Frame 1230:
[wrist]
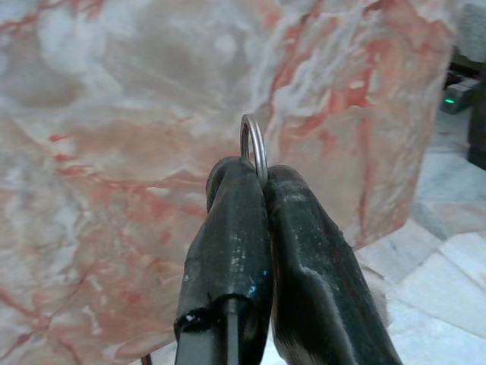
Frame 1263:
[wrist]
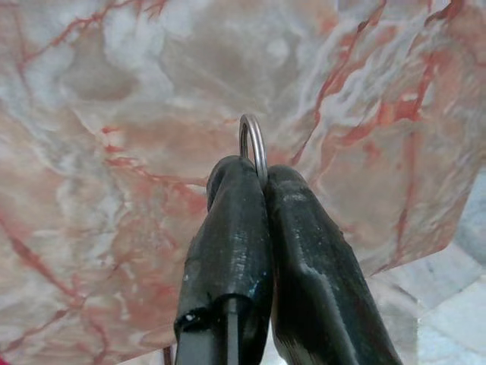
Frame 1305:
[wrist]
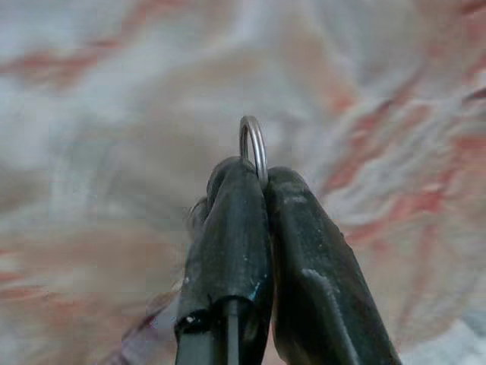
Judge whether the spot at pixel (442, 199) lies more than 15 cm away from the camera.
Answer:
Yes
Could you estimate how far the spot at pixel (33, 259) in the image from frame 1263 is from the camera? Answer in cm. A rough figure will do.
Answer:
40 cm
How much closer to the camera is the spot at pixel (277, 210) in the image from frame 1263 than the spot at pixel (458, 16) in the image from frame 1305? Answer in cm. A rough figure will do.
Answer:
16 cm
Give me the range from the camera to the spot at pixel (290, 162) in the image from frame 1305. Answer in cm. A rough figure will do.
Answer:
25 cm
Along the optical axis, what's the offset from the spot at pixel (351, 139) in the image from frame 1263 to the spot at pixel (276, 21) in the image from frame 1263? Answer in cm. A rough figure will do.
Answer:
-11 cm
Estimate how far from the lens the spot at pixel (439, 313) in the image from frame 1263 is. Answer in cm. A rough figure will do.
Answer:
84 cm
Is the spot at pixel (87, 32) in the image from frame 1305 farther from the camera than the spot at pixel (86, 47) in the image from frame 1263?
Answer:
No
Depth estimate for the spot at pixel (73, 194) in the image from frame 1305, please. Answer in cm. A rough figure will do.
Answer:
21 cm
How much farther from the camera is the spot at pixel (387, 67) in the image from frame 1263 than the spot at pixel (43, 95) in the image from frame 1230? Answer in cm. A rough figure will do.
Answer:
10 cm
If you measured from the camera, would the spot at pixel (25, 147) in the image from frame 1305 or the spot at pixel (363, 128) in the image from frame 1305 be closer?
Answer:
The spot at pixel (25, 147) in the image from frame 1305
